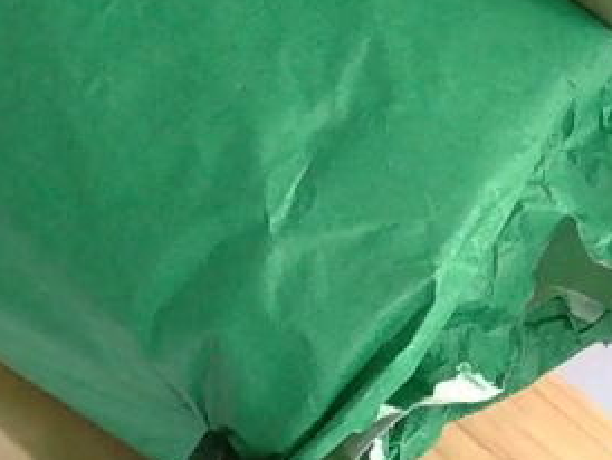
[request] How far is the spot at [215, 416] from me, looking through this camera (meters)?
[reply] 0.129
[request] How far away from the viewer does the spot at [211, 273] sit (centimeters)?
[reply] 12.7
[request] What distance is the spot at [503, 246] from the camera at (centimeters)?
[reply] 12.3
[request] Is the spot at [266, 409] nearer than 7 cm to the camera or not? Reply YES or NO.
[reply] NO.
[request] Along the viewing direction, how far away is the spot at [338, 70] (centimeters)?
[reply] 12.9
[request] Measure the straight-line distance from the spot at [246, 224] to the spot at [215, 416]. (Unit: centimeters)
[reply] 2.9
